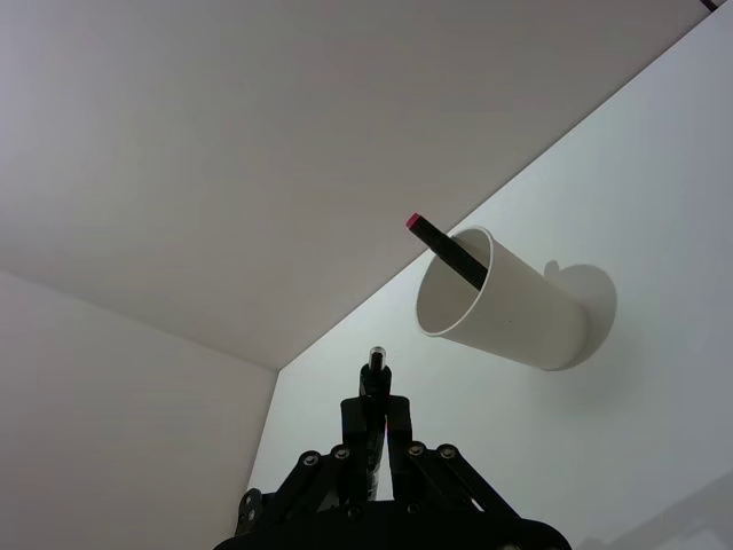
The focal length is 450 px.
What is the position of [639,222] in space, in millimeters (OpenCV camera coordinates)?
(206, -39, 333)

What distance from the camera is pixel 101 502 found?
0.79 m

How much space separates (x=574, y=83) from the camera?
0.41 m

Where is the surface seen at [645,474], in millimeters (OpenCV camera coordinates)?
(168, 119, 267)

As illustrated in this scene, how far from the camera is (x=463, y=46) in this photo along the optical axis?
0.40 m

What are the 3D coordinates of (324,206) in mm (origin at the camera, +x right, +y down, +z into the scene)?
(-51, -90, 591)

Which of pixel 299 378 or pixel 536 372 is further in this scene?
pixel 299 378

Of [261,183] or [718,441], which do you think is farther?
[261,183]

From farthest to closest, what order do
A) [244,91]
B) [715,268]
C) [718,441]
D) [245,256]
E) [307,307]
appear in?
[307,307]
[245,256]
[244,91]
[715,268]
[718,441]

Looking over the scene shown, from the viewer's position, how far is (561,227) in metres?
0.41

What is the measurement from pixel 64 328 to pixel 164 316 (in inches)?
6.91

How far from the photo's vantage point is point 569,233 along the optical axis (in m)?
0.39

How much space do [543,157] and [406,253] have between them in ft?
0.77

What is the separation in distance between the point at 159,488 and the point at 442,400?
0.65m

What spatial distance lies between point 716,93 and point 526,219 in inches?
7.04

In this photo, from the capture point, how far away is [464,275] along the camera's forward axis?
34.0 centimetres

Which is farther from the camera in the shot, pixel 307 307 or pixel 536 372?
pixel 307 307

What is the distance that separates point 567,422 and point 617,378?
49 mm

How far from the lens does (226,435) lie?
92.1cm

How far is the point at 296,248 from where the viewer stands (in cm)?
66.8

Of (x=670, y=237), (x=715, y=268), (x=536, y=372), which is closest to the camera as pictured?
(x=715, y=268)

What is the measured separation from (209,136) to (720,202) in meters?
0.49

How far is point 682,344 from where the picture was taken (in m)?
0.28
